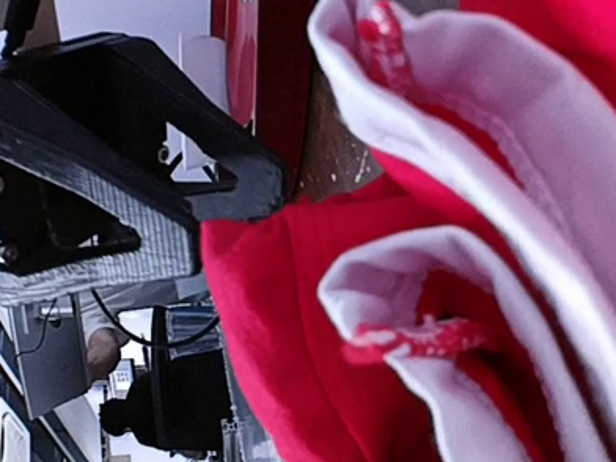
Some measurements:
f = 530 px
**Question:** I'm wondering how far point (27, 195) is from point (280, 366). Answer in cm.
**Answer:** 10.0 centimetres

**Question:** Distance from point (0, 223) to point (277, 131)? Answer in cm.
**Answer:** 14.1 centimetres

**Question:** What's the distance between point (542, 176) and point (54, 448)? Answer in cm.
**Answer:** 552.9 centimetres

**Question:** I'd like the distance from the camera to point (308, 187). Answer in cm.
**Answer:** 26.1 centimetres

